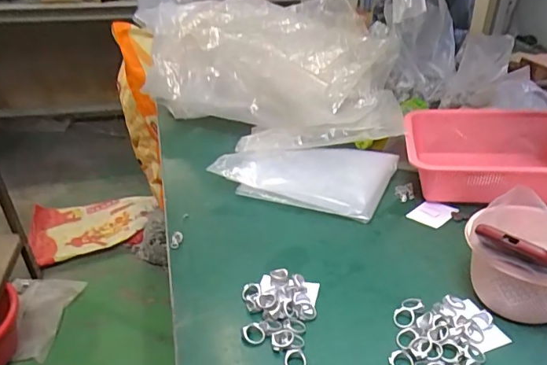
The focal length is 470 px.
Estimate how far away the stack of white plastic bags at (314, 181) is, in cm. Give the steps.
Edges: (218, 157), (385, 191)
True size ≈ 28.3 cm
Size in the image = √((385 − 218)² + (191 − 157)²) = 170 px
Depth = focal length × true size ÷ size in the image = 470 × 28.3 ÷ 170 = 78.2 cm
